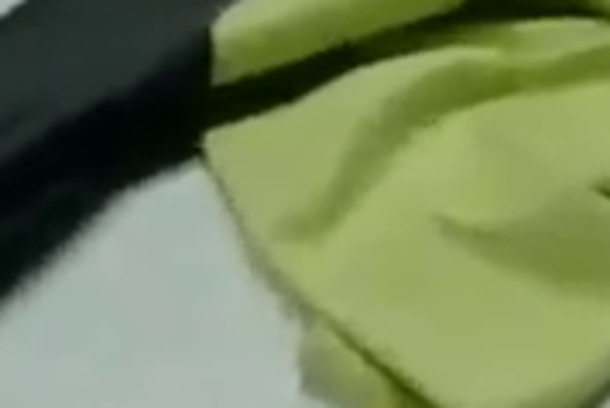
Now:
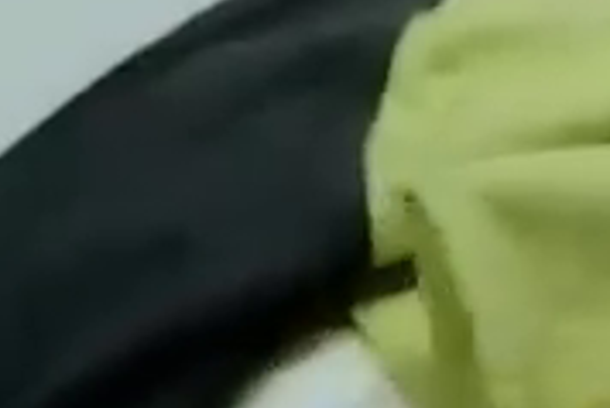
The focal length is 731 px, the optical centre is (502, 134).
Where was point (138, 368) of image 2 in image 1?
[14, 194]
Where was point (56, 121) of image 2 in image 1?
out of view
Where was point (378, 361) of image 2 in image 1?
[221, 184]
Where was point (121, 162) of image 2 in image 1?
[32, 56]
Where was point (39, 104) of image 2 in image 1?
out of view
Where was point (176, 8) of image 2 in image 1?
out of view
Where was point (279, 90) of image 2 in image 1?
out of view
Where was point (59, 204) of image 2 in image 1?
out of view
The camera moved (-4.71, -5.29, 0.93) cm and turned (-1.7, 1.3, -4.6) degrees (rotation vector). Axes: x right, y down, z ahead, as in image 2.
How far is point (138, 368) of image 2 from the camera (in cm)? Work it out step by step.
Same point in image 1: (14, 194)
Lens distortion: too large to triangulate
Estimated depth ≈ 14.6 cm
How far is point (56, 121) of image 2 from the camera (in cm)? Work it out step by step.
Same point in image 1: out of view, so can't triangulate
Estimated depth ≈ 19.8 cm
